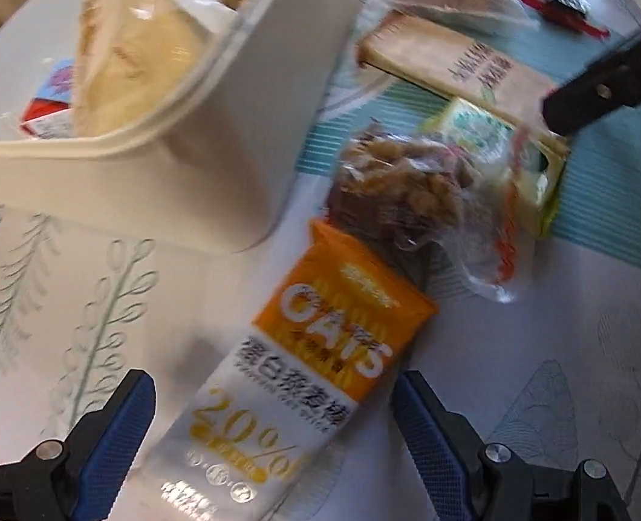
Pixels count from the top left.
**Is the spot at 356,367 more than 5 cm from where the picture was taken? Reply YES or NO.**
YES

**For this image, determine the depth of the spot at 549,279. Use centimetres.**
13.0 cm

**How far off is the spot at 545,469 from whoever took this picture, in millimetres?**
68 mm

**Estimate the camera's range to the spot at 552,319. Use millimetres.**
124 mm

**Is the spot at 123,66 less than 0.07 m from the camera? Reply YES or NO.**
NO

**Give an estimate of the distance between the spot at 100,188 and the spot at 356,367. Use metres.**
0.100 m

